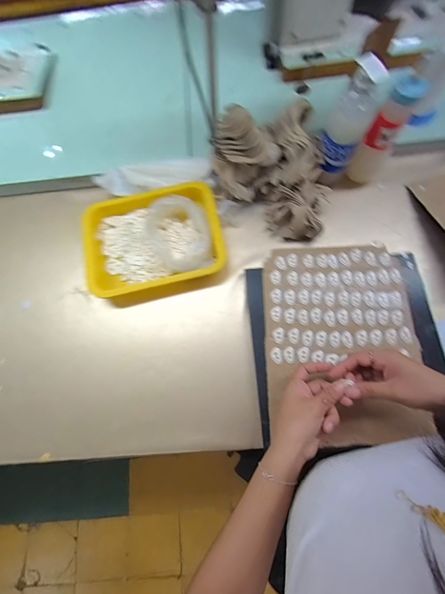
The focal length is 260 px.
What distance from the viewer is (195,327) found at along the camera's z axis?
48.1 cm

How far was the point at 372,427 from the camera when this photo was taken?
39.3cm

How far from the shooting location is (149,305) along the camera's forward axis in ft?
1.609

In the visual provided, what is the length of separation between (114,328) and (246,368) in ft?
0.825

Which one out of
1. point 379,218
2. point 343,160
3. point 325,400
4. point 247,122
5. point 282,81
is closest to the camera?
point 325,400

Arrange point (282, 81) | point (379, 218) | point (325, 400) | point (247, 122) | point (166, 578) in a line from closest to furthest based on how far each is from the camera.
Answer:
point (325, 400), point (247, 122), point (379, 218), point (282, 81), point (166, 578)

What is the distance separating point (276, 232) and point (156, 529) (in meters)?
1.188

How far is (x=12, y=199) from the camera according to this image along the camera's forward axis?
577 millimetres

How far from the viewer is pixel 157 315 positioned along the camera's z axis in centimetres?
48.7

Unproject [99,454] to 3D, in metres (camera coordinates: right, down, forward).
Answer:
(-0.203, 0.260, 0.436)

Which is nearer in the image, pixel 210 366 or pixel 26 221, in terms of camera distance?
pixel 210 366

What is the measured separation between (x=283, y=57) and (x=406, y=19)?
0.343 metres

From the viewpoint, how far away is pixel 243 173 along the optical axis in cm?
48.6

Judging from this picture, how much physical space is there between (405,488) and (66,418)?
0.489 meters

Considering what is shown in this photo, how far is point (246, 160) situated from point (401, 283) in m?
0.341

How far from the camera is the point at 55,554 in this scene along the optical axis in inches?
39.35

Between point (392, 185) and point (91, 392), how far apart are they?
708 mm

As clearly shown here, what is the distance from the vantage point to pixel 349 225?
512 millimetres

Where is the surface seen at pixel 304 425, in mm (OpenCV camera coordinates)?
(99, 155, 319)

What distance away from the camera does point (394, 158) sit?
0.531m

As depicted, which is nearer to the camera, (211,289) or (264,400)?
(264,400)

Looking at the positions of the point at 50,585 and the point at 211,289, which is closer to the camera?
the point at 211,289

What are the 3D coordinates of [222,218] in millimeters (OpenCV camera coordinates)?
(0, -151, 510)
